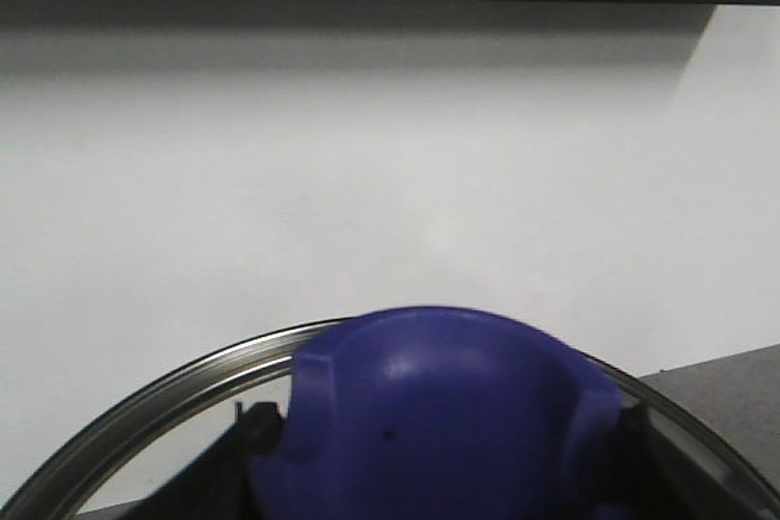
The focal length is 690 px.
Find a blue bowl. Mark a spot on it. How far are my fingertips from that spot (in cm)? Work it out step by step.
Where the fingertips would meet: at (445, 454), depth ≈ 11.6 cm
Blue bowl: at (434, 474), depth ≈ 10.8 cm
Forward = object depth - fingertip depth = 10.8 - 11.6 = -0.8 cm
Right of the fingertips ≈ -0.2 cm
Down from the fingertips ≈ 0.1 cm
Distance = sqrt(forward^2 + right^2 + down^2) = sqrt((-0.8)^2 + (-0.2)^2 + 0.1^2) = 0.8 cm
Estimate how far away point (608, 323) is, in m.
0.534
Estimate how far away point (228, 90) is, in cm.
33.5
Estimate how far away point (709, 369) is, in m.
0.598
